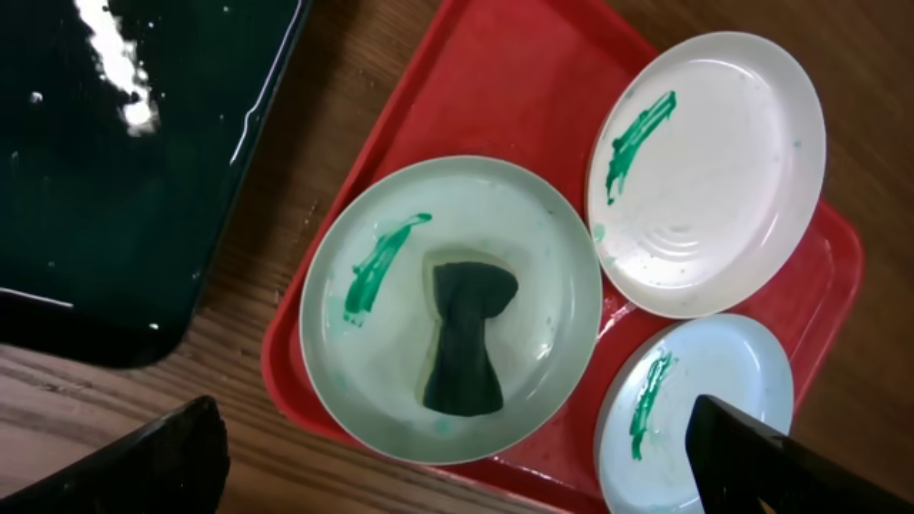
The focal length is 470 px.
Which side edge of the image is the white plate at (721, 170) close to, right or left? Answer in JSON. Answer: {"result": "right"}
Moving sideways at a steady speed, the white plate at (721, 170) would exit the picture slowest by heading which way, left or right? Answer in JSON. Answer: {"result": "left"}
